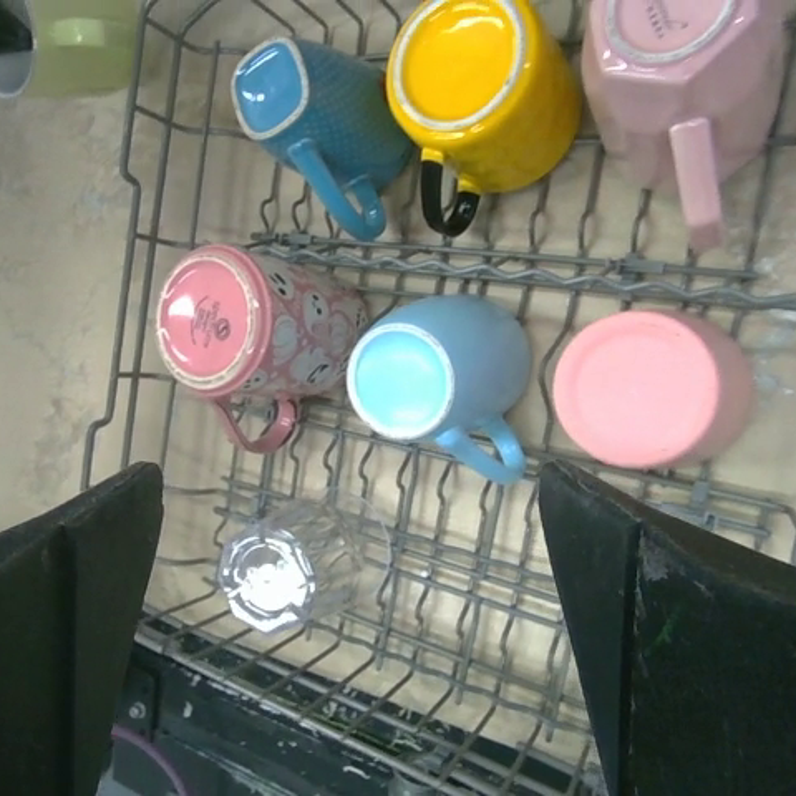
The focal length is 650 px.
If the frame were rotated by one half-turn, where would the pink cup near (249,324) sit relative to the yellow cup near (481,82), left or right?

right

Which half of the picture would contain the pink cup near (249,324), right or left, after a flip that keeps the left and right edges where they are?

left

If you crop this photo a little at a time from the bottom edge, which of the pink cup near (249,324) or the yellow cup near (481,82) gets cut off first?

the pink cup

